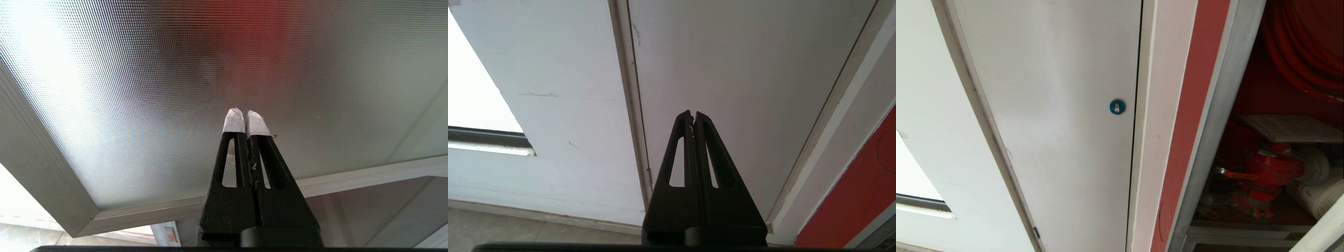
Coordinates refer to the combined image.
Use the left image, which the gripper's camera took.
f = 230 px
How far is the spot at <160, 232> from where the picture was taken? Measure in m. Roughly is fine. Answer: 0.59
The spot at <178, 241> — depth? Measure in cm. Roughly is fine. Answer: 61
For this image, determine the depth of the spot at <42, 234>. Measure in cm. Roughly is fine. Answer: 112
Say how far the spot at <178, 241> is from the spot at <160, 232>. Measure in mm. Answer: 58
